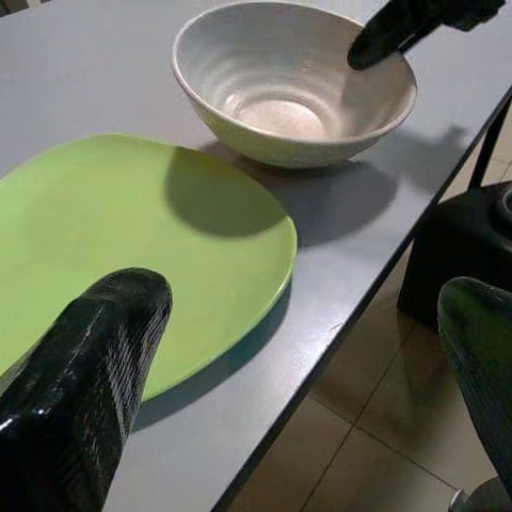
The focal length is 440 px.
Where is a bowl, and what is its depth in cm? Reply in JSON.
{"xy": [262, 72], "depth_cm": 33.2}
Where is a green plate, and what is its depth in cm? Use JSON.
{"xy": [104, 203], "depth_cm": 27.7}
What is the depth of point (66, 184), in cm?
28.2
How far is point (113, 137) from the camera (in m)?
0.30
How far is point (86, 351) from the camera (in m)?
0.06
